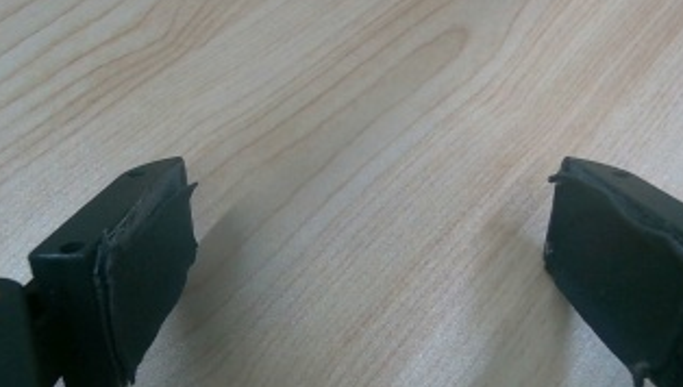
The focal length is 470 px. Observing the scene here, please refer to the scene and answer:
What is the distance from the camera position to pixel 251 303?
4.64 inches

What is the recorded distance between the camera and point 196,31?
141 mm

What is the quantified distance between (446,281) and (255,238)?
0.166 ft

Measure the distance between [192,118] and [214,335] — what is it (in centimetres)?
6.0

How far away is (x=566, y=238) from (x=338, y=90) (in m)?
0.074

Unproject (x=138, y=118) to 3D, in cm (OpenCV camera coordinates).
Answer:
(-5.7, -2.1, 13.3)

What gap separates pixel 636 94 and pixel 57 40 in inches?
6.77

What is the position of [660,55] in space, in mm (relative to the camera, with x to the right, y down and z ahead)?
(93, -40, 138)

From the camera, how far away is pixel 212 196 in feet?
0.414

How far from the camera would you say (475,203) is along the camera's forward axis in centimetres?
12.6

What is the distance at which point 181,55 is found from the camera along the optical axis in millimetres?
139

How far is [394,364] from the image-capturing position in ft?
0.374

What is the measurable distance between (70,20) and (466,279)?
140mm

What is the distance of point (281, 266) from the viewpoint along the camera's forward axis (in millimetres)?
121

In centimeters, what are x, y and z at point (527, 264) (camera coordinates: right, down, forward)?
(4.8, 1.8, 12.2)

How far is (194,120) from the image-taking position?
13.3cm

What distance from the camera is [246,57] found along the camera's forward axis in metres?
0.141

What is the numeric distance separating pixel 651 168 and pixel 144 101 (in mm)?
142
